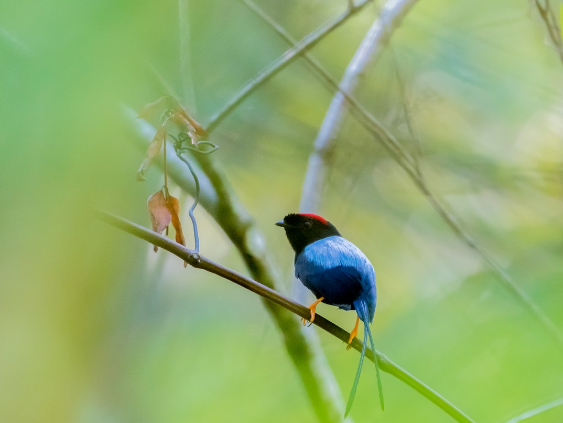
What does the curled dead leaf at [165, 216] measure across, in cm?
1.8 centimeters.
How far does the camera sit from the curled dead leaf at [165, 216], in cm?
43.6 centimeters.
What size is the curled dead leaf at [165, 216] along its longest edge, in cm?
4.7 centimeters.
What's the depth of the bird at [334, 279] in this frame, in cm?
42.6 centimeters.
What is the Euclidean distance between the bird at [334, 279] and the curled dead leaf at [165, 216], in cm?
10.6 centimeters.
